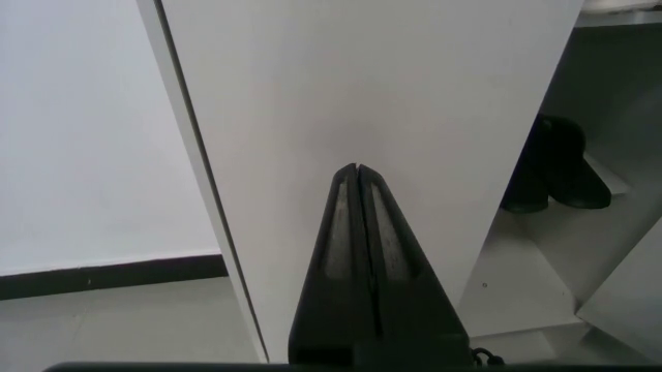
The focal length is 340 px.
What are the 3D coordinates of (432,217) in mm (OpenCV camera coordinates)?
(89, 22, 292)

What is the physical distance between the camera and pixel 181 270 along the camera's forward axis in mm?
717

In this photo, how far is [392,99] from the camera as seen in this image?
8.51 inches

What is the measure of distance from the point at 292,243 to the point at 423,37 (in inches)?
7.10

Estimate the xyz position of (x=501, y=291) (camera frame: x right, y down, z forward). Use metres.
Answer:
(0.281, 0.164, 0.553)

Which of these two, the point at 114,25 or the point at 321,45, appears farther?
the point at 114,25

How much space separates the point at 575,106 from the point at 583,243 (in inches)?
8.06

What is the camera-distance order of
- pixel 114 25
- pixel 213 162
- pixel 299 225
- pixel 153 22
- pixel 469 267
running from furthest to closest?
pixel 114 25 > pixel 469 267 > pixel 299 225 > pixel 213 162 > pixel 153 22

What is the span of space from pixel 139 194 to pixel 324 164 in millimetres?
481

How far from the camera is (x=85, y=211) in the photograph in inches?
23.72

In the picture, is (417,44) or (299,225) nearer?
(417,44)

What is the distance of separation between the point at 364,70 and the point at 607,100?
0.43 m

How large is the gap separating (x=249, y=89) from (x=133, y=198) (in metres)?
0.50

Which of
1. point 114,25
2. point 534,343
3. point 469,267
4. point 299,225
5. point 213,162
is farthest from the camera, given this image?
point 534,343

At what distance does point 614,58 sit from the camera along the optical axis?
434 mm

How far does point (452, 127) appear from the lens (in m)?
0.23

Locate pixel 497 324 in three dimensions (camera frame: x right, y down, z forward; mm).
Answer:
(256, 204, 515)

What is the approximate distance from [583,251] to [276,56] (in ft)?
1.79

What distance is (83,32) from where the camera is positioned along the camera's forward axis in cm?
42.5

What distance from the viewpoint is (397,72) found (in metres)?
0.20

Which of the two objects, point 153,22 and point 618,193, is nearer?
point 153,22

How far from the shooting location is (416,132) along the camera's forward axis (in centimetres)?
23.4

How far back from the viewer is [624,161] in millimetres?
430
